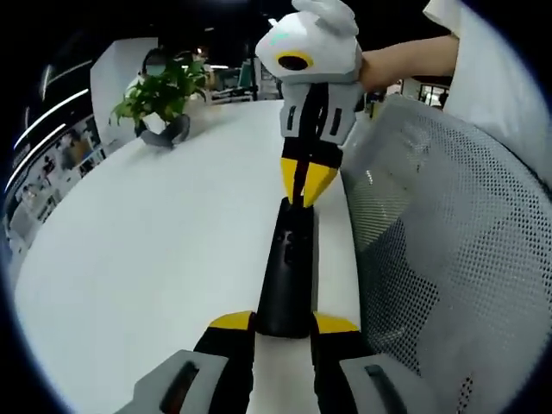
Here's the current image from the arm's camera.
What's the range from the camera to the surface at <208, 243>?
I'd say 0.181 m.

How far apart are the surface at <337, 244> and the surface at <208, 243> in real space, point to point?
approx 0.134 m

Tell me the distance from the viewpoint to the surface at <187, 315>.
About 0.122 m.

